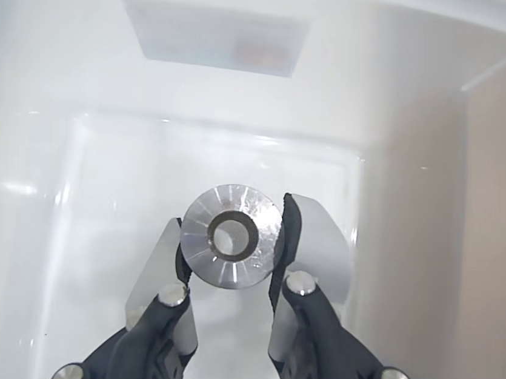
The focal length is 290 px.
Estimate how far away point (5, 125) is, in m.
0.146
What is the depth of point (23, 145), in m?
0.156
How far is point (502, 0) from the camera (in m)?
0.074
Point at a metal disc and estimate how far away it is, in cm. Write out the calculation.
Location: (230, 229)
Edge pixels: (226, 287), (234, 184)
Apparent span = sqrt((234 - 226)^2 + (287 - 184)^2) = 103 px
True span ≈ 3.8 cm
Distance from the camera = focal length * true span / apparent span = 290 * 3.8 / 103 = 10.7 cm
